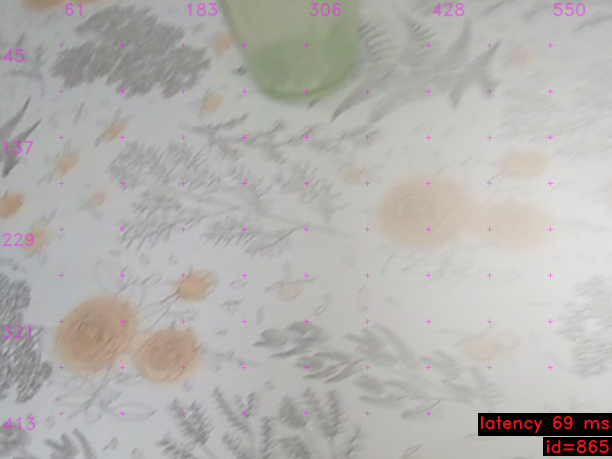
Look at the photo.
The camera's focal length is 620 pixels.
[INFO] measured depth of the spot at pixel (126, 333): 29.4 centimetres.
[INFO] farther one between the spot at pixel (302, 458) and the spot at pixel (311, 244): The spot at pixel (311, 244).
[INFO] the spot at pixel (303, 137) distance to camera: 35.8 centimetres.
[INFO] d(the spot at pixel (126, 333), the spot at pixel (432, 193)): 16.7 centimetres.
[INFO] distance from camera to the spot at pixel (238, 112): 37.9 centimetres.
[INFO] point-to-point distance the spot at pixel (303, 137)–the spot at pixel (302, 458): 18.2 centimetres.
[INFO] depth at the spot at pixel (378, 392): 26.0 centimetres.
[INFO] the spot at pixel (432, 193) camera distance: 32.1 centimetres.
